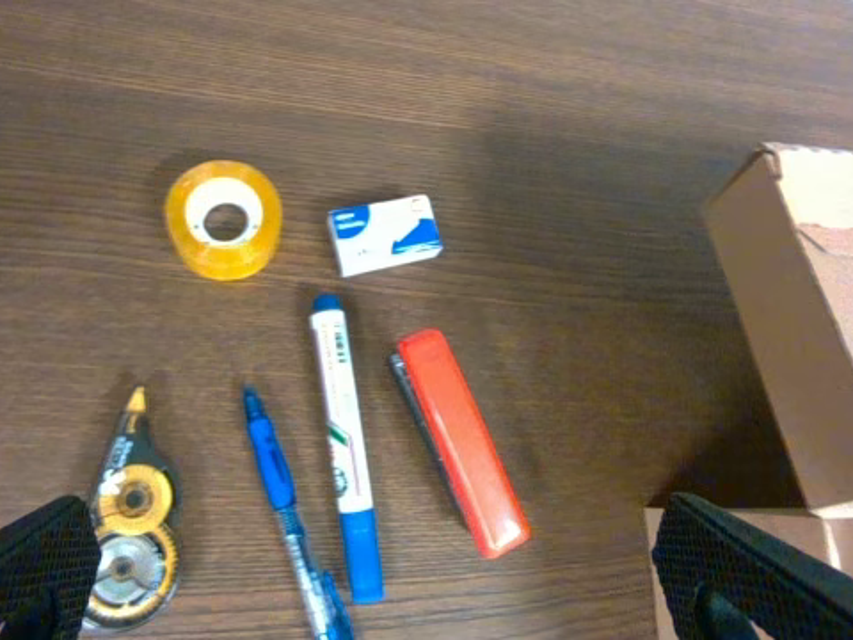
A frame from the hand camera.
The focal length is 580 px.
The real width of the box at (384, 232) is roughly 3.2 cm.
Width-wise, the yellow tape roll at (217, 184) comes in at 5.3 cm.
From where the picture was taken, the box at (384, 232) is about 29.1 cm away.
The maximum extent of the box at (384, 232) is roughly 5.2 cm.
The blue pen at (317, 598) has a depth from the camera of 25.1 cm.
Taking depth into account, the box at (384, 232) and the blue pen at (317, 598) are 17.3 cm apart.
